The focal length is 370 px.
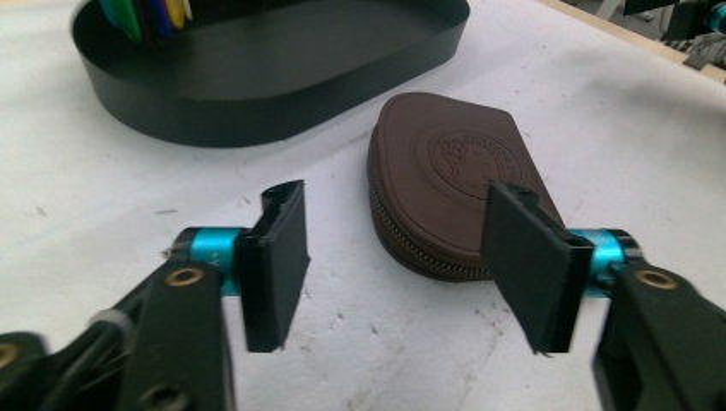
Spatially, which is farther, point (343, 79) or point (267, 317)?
point (343, 79)

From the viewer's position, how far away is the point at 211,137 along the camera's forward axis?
0.19 meters

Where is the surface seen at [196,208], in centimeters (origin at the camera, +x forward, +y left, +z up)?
(16.6, 7.4, -0.2)

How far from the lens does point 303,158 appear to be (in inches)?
7.86

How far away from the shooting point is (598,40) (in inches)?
15.72

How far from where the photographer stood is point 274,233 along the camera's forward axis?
76 millimetres

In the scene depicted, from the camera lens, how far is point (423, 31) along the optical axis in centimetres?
33.3

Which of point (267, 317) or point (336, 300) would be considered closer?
point (267, 317)

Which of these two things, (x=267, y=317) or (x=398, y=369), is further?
(x=398, y=369)

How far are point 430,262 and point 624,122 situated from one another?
9.43 inches

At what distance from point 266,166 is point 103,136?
8.3 centimetres

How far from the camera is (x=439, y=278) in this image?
6.31 inches

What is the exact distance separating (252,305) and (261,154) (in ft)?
0.44

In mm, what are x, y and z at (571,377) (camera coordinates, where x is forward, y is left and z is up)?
(141, -80, -66)

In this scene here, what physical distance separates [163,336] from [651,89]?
16.84 inches

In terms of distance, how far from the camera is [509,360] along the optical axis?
0.463 feet

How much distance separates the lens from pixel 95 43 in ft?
0.70

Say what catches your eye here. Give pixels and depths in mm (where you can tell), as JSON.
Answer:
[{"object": "tray", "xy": [257, 95]}, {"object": "pouch", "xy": [454, 180], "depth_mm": 165}]
